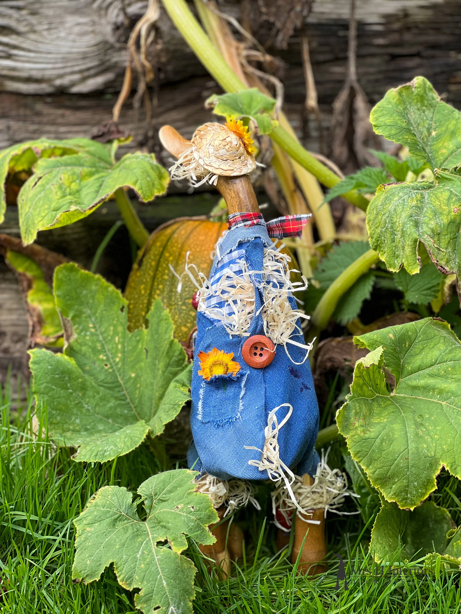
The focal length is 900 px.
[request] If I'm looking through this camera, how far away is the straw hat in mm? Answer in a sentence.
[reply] From where the picture was taken, the straw hat is about 698 mm away.
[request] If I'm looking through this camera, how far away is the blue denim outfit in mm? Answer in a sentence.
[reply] From where the picture was taken, the blue denim outfit is about 670 mm away.
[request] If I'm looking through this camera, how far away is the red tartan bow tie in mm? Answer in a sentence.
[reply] From where the picture was taken, the red tartan bow tie is about 719 mm away.
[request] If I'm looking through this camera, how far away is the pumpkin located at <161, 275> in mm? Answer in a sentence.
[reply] From where the picture was taken, the pumpkin located at <161, 275> is about 869 mm away.
